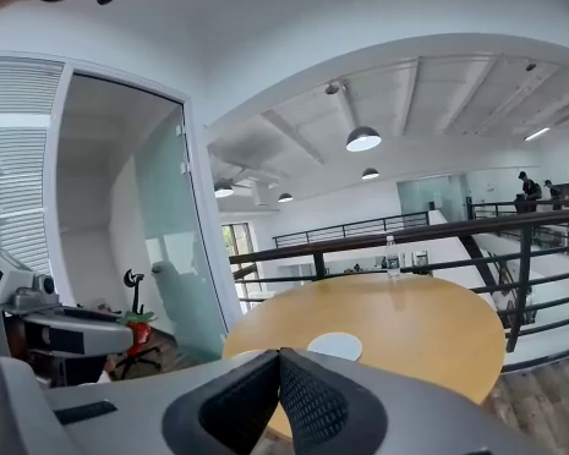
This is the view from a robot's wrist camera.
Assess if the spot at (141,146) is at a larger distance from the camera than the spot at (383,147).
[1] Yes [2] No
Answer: [2]
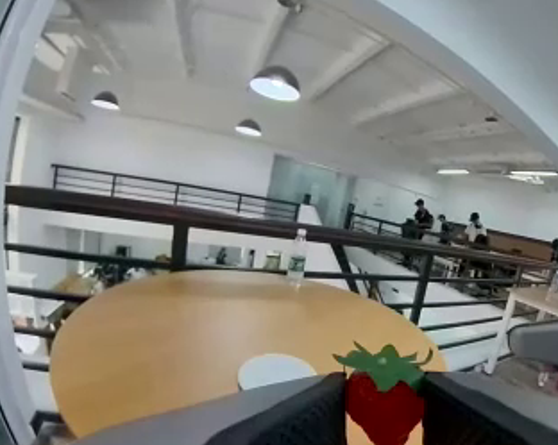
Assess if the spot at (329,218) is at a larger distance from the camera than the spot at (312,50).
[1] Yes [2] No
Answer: [1]
